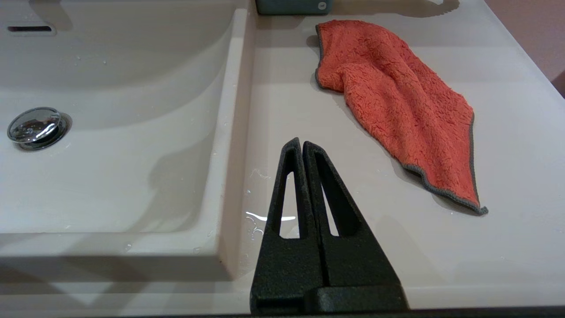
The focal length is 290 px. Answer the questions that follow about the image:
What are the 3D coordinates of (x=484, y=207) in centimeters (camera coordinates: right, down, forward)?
(17.2, 4.1, 24.2)

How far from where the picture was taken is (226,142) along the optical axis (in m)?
0.238

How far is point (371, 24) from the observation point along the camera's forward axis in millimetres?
349

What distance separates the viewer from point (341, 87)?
325 mm

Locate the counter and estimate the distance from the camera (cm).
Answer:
(507, 247), 22.7 cm

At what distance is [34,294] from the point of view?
229mm

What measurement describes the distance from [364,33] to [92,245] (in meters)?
0.347

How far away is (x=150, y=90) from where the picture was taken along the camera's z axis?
0.402m

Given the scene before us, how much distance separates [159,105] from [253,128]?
15.8 centimetres

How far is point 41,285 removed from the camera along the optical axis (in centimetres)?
22.9

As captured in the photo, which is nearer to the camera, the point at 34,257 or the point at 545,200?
the point at 34,257

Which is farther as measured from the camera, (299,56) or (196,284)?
(299,56)

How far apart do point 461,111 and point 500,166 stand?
6.9 centimetres

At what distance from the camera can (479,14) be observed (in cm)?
41.1

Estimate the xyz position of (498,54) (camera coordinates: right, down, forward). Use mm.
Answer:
(275, -136, 362)

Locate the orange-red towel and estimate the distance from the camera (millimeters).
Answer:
(397, 106), 301 millimeters

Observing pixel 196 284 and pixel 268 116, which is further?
pixel 268 116

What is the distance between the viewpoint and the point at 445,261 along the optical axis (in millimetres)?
223

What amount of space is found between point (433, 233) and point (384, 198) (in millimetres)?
48
